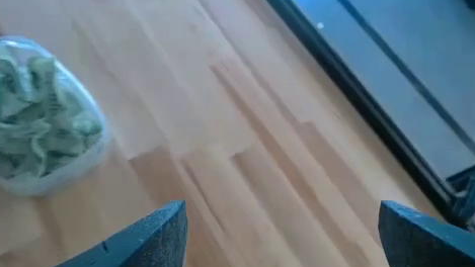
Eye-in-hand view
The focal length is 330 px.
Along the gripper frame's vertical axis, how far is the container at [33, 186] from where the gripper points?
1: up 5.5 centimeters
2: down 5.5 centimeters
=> 2: down 5.5 centimeters
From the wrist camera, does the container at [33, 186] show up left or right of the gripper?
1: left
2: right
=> 1: left
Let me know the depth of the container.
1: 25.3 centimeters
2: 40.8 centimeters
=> 1: 25.3 centimeters
